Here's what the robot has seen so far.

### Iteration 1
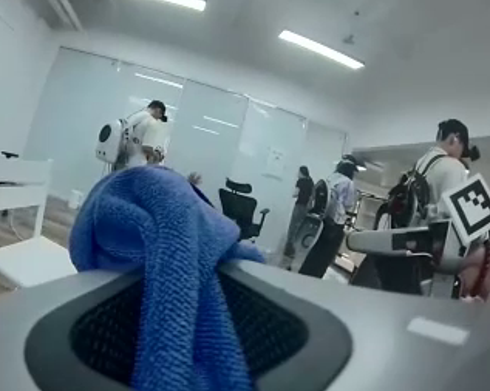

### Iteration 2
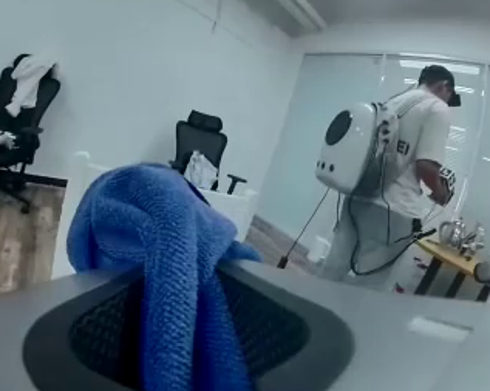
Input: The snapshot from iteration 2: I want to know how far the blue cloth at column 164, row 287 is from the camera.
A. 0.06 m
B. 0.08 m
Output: B
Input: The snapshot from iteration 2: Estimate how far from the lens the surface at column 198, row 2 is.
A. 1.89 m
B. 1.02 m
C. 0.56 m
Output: A
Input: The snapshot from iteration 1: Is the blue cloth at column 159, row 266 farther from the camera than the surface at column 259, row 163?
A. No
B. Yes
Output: A
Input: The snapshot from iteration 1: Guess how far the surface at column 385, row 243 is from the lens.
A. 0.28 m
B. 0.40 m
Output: A
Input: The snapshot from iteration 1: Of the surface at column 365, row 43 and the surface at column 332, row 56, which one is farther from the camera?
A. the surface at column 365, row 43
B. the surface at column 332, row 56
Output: A
